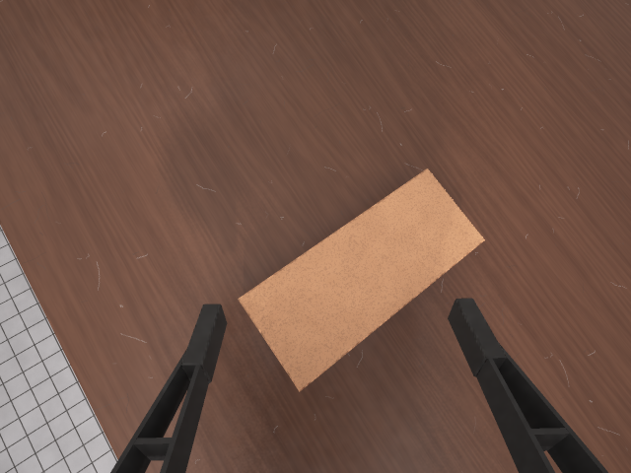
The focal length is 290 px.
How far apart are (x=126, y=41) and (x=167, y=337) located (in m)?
0.19

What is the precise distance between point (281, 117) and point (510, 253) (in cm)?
17.0

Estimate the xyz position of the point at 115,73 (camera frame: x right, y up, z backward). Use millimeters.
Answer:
(-124, 101, -182)

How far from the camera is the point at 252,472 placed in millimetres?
143

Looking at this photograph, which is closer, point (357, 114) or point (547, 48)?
point (357, 114)

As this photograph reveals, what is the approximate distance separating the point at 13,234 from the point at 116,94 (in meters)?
0.10

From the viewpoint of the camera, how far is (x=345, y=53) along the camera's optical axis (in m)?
0.21

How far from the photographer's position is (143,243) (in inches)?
6.35

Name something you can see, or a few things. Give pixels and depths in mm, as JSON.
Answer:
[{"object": "box", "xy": [359, 277], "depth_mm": 151}]

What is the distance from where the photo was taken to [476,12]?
0.760 feet

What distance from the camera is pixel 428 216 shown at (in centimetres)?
16.4

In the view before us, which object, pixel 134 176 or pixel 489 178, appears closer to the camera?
pixel 134 176

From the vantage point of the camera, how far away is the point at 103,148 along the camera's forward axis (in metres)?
0.17

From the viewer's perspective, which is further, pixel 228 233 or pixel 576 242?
pixel 576 242

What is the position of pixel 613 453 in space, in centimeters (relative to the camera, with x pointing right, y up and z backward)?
(16.9, -12.3, -16.7)

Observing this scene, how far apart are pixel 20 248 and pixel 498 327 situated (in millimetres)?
268

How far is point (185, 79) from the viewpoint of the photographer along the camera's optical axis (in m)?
0.19

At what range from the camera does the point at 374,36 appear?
214mm
